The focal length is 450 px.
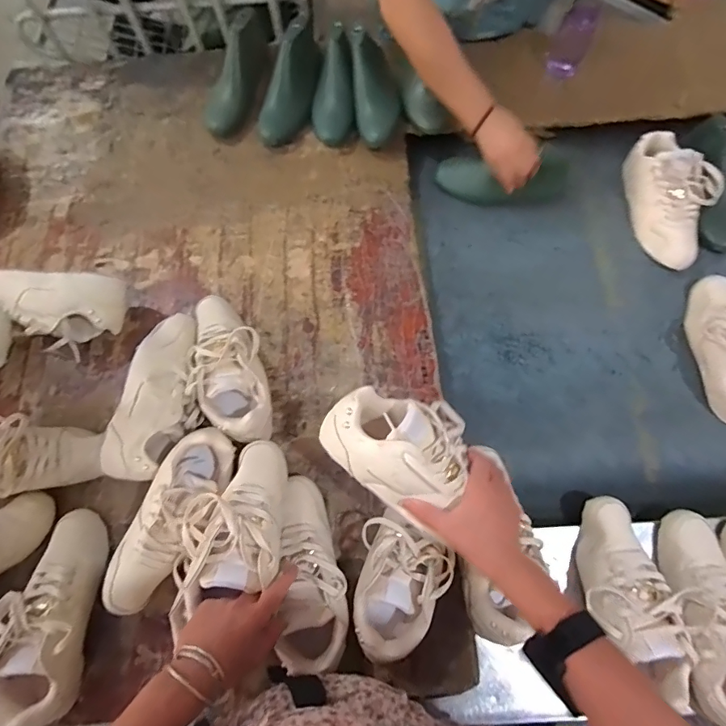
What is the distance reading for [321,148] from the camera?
92.8cm

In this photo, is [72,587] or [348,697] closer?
[348,697]

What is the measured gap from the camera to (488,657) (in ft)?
2.018

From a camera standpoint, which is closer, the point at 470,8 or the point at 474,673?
the point at 474,673

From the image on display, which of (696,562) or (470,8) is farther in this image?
(470,8)

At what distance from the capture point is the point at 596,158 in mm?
931

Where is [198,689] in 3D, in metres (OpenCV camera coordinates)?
(-0.153, 0.304, 0.410)

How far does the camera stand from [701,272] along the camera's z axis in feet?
2.817

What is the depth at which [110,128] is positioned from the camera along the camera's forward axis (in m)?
0.975

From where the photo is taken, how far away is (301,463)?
0.696m

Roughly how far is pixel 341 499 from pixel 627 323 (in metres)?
0.589

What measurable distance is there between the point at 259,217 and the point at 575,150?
650 millimetres

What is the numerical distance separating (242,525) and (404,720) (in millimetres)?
255

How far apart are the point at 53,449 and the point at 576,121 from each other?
1132 mm

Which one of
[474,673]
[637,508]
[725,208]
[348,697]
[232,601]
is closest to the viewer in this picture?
[348,697]

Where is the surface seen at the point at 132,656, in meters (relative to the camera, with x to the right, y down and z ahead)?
(-0.317, 0.405, 0.612)

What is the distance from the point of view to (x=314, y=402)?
2.401 feet

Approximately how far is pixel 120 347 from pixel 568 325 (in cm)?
79.0

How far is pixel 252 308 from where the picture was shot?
2.624ft

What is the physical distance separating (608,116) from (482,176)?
331 mm

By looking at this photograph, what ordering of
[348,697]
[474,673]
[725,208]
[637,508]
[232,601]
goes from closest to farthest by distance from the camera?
[348,697], [232,601], [474,673], [637,508], [725,208]

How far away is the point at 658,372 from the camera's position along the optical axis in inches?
30.76

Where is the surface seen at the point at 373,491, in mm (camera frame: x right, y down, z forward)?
(13, 152, 527)
